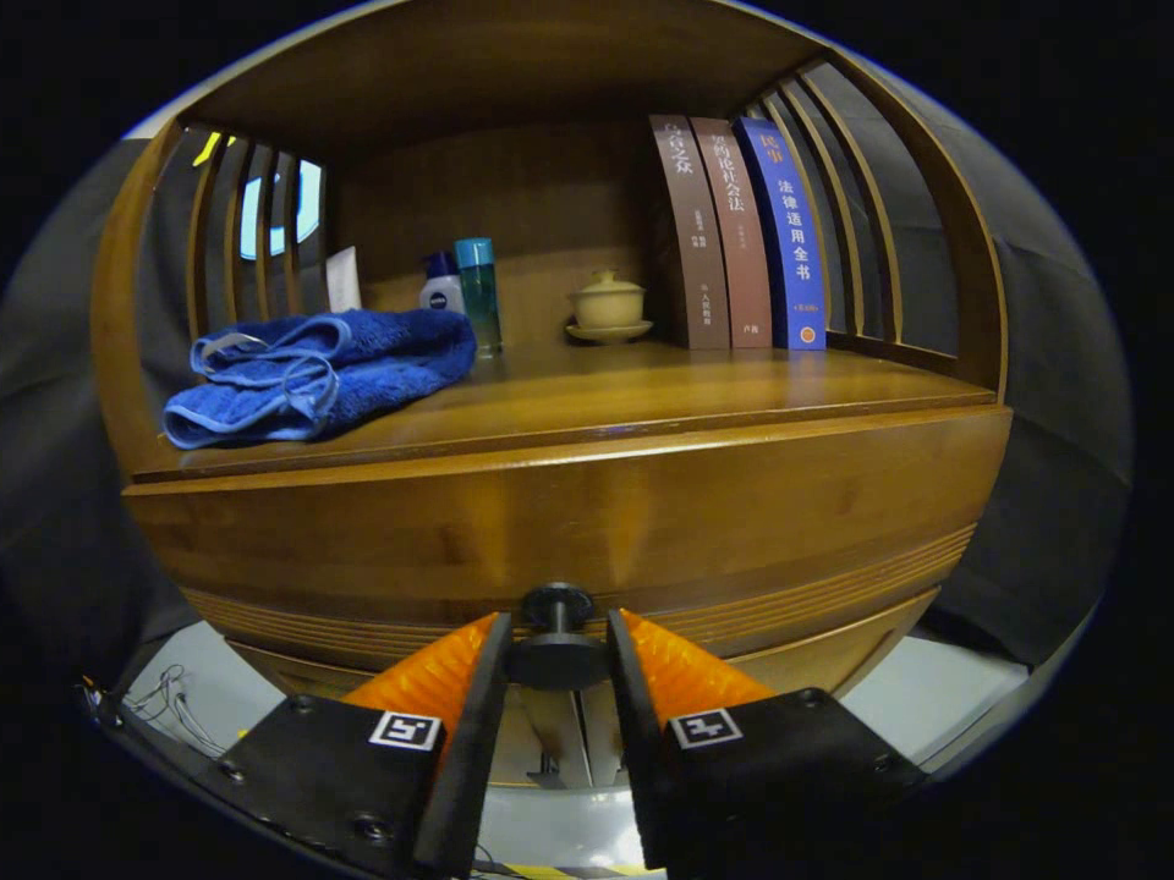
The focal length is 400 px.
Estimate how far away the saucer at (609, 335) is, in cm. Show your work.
Physical span ≈ 7.6 cm
Edges: (571, 334), (648, 330)
Span in pixels = √((648 - 571)² + (334 - 330)²) = 77 px
Depth = focal length · physical span / span in pixels = 400 · 7.6 / 77 = 39.5 cm
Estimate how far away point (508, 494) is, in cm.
12.4
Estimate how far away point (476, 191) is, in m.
0.374
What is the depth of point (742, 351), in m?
0.286
